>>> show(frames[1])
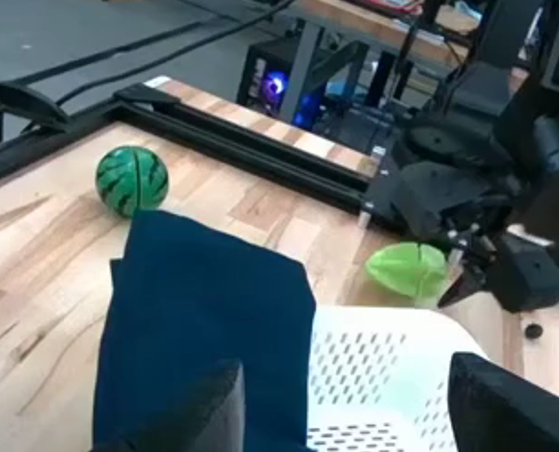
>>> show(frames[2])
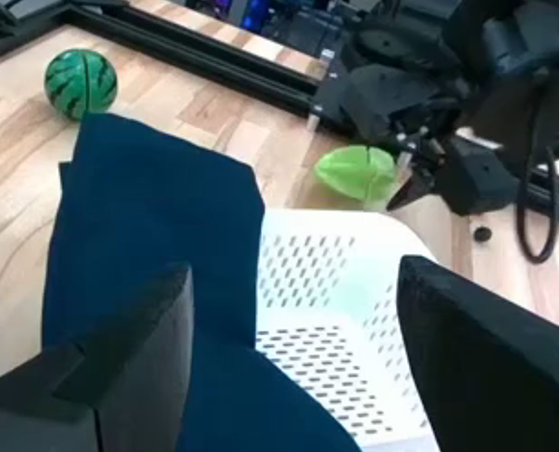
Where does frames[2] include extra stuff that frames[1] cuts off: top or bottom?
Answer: bottom
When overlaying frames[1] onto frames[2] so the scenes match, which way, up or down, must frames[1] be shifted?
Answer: up
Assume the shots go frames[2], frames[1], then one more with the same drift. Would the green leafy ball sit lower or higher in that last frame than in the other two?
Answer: lower
